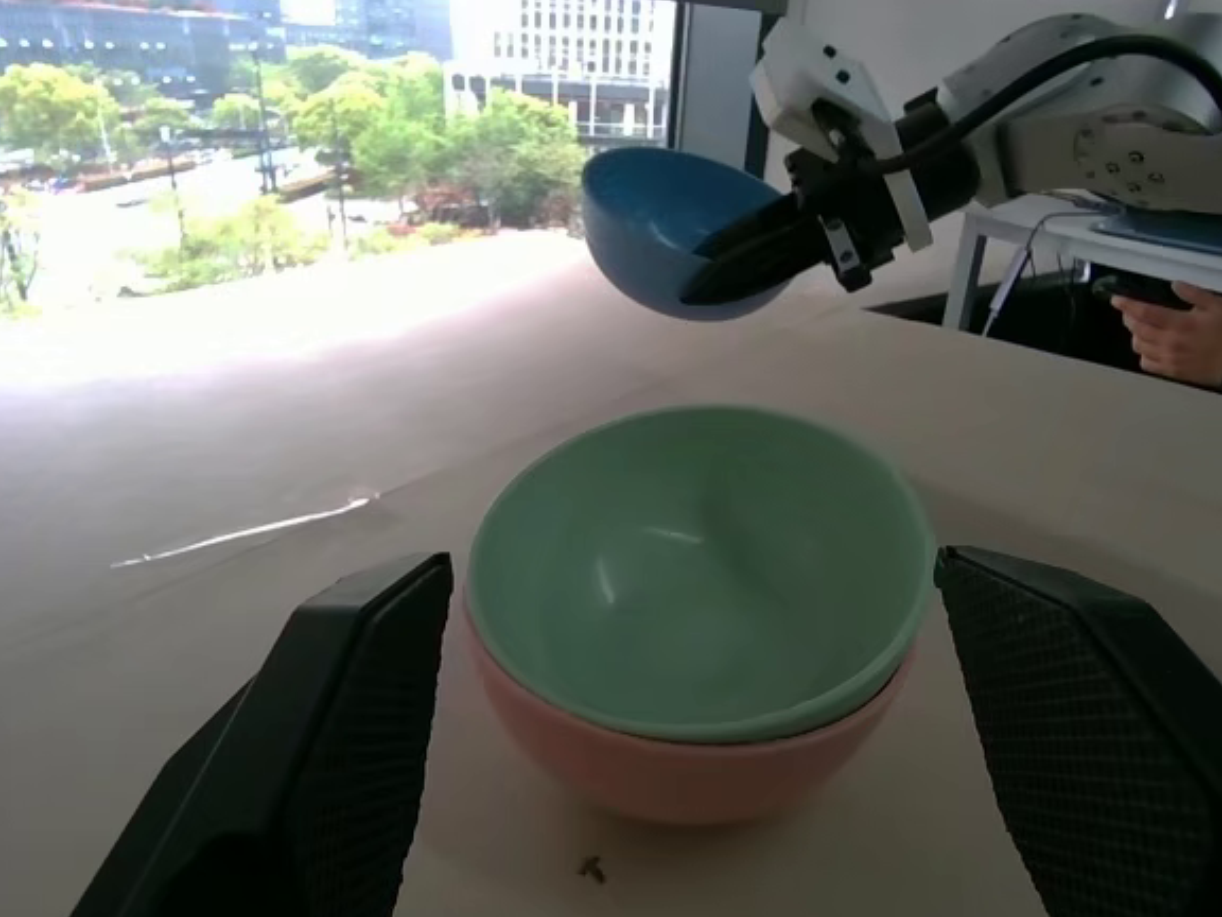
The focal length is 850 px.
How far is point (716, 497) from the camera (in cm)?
28.8
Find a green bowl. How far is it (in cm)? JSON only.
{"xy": [707, 574], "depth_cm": 28.3}
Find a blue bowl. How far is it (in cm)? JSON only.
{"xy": [673, 198], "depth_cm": 43.9}
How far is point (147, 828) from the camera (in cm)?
6.1
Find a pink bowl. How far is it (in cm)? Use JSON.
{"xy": [646, 777], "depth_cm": 19.6}
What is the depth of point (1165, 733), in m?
0.06
